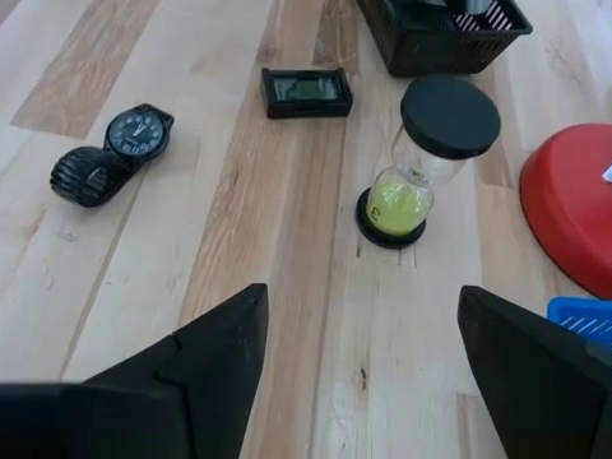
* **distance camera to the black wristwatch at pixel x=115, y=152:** 0.252 metres
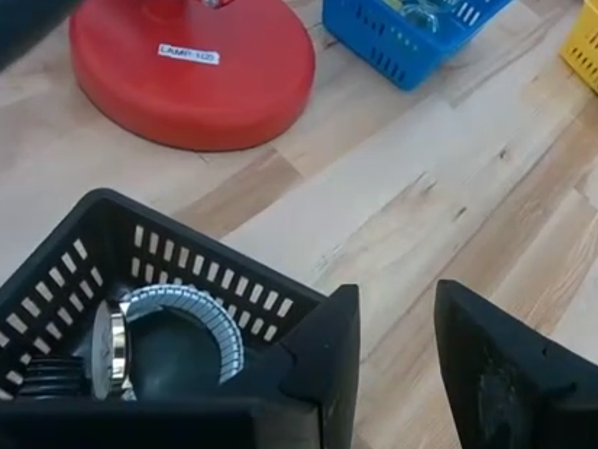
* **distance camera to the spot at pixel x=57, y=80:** 0.286 metres
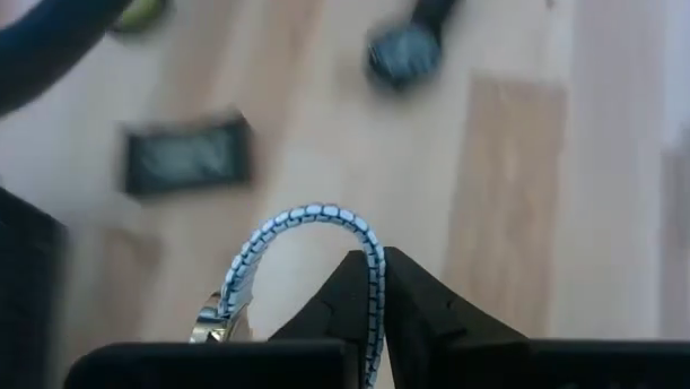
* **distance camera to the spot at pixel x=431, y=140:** 0.183 metres
